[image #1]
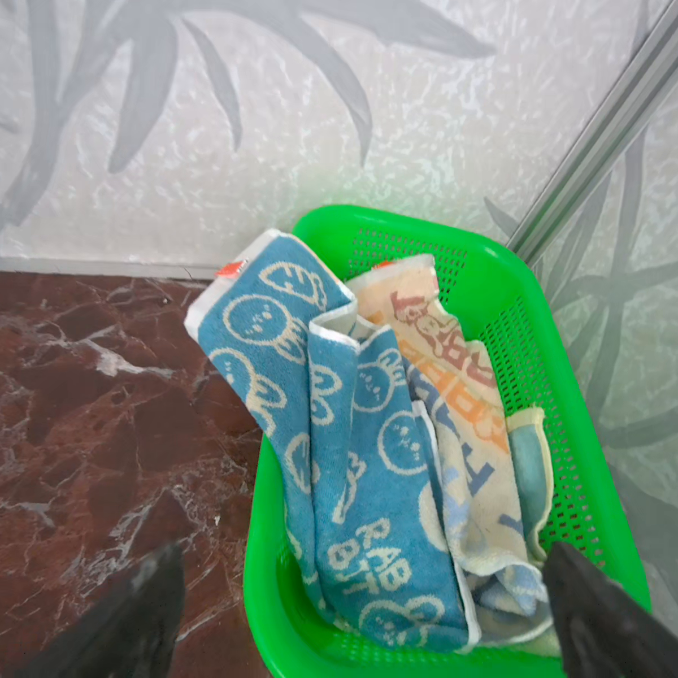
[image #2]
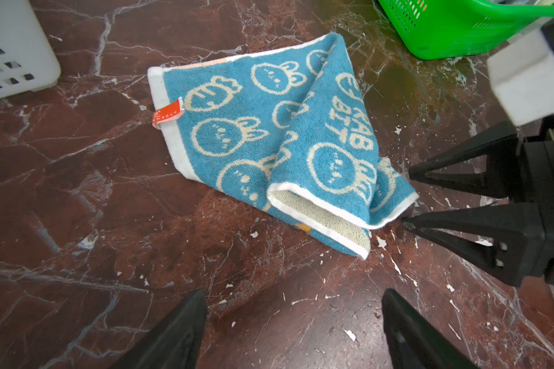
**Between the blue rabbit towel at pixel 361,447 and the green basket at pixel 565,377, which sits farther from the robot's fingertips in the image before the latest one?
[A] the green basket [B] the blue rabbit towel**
[A]

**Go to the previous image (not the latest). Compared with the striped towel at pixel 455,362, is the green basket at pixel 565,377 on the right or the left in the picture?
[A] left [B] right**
[B]

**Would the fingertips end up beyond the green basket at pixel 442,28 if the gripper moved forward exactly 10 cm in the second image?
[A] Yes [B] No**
[B]

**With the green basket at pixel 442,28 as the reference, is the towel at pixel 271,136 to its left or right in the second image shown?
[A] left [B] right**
[A]

